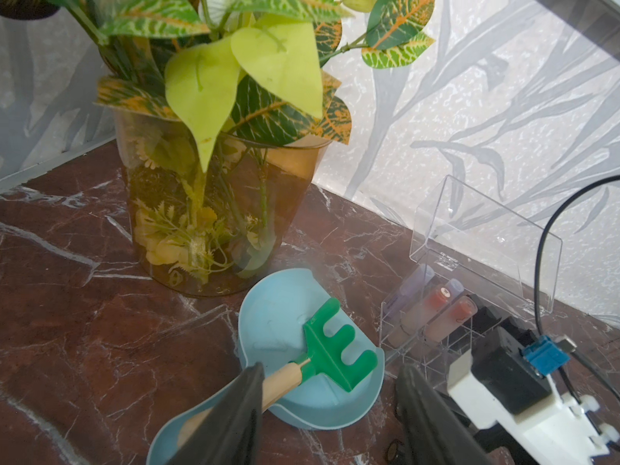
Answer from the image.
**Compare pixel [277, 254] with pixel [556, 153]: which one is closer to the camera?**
pixel [277, 254]

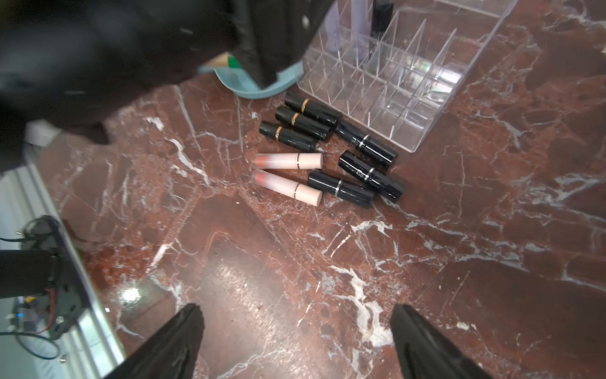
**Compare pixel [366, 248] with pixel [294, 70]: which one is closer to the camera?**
pixel [366, 248]

